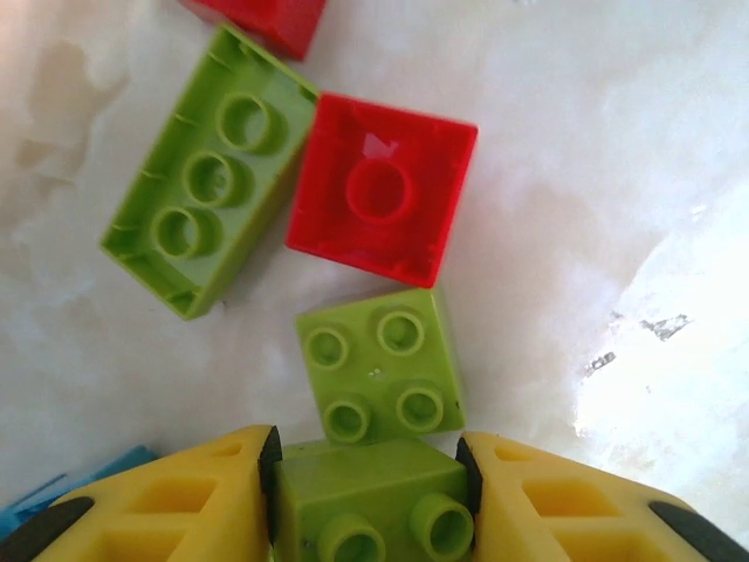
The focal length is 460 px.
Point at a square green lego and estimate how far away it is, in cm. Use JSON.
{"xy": [376, 364], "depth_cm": 10.0}
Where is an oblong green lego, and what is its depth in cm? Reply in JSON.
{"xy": [210, 171], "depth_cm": 11.4}
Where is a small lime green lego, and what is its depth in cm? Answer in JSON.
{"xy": [375, 504], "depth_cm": 7.3}
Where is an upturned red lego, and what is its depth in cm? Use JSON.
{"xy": [380, 186], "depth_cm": 9.3}
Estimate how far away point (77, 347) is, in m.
0.140
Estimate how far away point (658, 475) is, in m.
0.107
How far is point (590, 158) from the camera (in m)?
0.102
